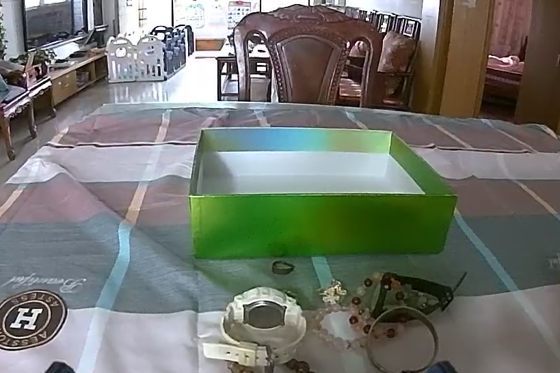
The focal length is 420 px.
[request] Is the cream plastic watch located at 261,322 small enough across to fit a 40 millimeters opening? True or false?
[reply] false
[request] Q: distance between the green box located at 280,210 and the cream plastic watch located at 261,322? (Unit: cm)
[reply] 11.4
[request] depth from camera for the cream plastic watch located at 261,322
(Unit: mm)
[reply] 334
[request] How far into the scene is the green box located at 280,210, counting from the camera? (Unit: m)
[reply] 0.394
